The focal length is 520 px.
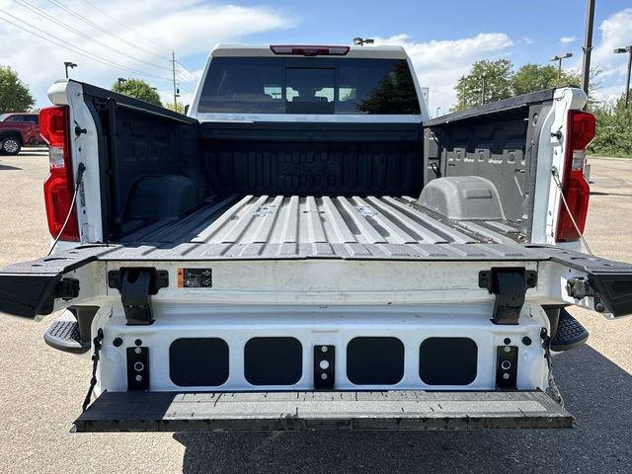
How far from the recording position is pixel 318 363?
234 centimetres

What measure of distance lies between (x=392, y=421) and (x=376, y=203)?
2.32 metres

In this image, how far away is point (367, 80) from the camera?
4902mm

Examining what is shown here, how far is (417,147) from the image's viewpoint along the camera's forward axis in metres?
4.72

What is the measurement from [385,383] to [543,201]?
118 centimetres

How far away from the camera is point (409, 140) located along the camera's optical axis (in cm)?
466

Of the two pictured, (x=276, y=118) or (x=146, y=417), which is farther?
(x=276, y=118)

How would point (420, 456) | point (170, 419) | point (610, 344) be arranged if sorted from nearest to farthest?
point (170, 419)
point (420, 456)
point (610, 344)

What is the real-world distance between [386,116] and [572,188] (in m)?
2.64

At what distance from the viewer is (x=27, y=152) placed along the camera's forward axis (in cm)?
2991

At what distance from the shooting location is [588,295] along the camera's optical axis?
7.02ft

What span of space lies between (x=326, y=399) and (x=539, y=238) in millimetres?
1333

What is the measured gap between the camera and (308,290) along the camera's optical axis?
228 cm

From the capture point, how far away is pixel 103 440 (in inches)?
118

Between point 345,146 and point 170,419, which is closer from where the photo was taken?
point 170,419

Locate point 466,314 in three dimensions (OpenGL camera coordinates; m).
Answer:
(0.69, -0.36, -2.40)

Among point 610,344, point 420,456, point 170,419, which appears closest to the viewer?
point 170,419

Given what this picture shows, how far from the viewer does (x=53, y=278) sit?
1.94 metres

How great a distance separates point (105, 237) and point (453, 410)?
1.84 metres

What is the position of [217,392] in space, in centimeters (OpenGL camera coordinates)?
(-44, -70, -233)

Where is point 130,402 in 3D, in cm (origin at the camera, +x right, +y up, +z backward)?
(-80, -71, -223)

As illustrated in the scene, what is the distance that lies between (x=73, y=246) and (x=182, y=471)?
4.23ft
